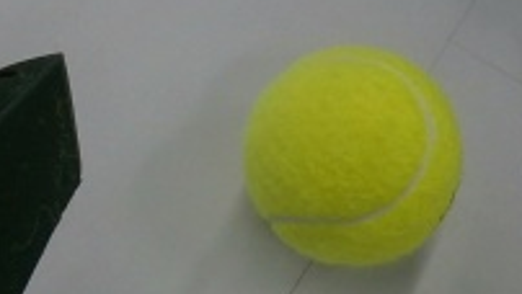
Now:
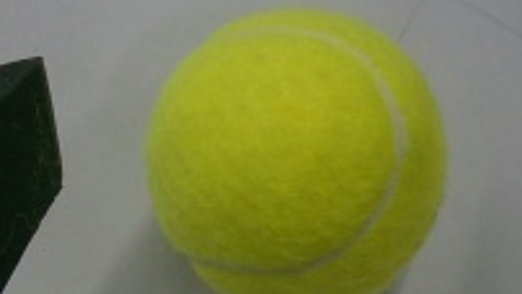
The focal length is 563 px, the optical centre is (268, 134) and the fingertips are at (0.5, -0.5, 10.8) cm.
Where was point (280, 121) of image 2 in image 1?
[351, 114]
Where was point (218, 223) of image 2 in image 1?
[305, 183]
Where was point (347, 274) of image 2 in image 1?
[392, 226]
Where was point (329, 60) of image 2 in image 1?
[383, 77]
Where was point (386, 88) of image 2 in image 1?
[421, 99]
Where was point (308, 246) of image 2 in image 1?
[367, 200]
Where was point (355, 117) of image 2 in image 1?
[401, 114]
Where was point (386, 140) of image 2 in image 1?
[421, 132]
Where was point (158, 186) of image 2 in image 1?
[259, 161]
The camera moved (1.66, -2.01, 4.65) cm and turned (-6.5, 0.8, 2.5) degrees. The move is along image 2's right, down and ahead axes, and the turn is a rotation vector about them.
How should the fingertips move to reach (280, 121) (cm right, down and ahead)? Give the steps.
Same point in image 1: (351, 114)
Lens distortion: small
Without the rotation = (351, 114) rotated by (6.5, -0.8, -2.5) degrees = (341, 46)
Shift in y = 46 − 121 = -75 px
Pixels from centre = 46 − 134 = -88 px
Depth = (focal length × move down − pixels from centre × move ahead) ÷ shift = (563 × (-2.01) − (-88) × 4.65) ÷ (-75) = (-1131.63 − (-409.2)) ÷ (-75) = -722.43 ÷ (-75) = 9.6 cm
Right of the camera = (x − centre x) × depth ÷ focal length = (280 − 268) × 9.6 ÷ 563 = 0.2 cm
Down from the camera = (y − centre y) × depth ÷ focal length = (121 − 134) × 9.6 ÷ 563 = -0.2 cm
Offset = (right, down, depth) − fingertips = (0.2, -0.2, 9.6) − (0.5, -0.5, 10.8) = (-0.3, 0.3, -1.2) cm
Between the fingers? yes
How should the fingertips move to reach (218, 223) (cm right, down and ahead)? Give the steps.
Same point in image 1: (305, 183)
Lens distortion: small
Without the rotation = (305, 183) rotated by (6.5, -0.8, -2.5) degrees = (298, 118)
Shift in y = 118 − 223 = -105 px
Pixels from centre = 118 − 134 = -16 px
Depth = (focal length × move down − pixels from centre × move ahead) ÷ shift = (563 × (-2.01) − (-16) × 4.65) ÷ (-105) = (-1131.63 − (-74.4)) ÷ (-105) = -1057.23 ÷ (-105) = 10.1 cm
Right of the camera = (x − centre x) × depth ÷ focal length = (218 − 268) × 10.1 ÷ 563 = -0.9 cm
Down from the camera = (y − centre y) × depth ÷ focal length = (223 − 134) × 10.1 ÷ 563 = 1.6 cm
Offset = (right, down, depth) − fingertips = (-0.9, 1.6, 10.1) − (0.5, -0.5, 10.8) = (-1.4, 2.1, -0.7) cm
Between the fingers? maybe
